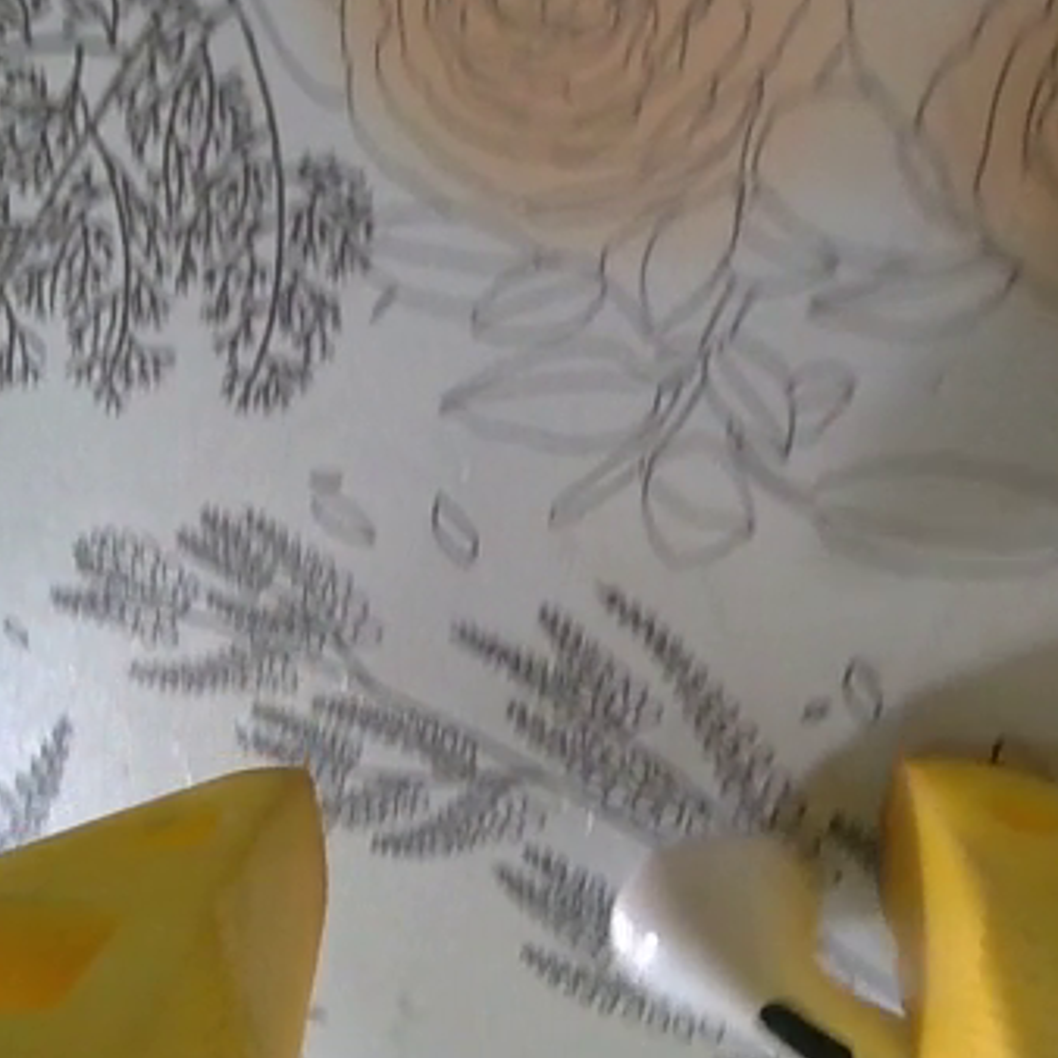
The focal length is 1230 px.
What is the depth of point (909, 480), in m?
0.089
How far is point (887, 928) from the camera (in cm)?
9.6
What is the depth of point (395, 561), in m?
0.103
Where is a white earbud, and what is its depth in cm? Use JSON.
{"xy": [715, 918], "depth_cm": 9.3}
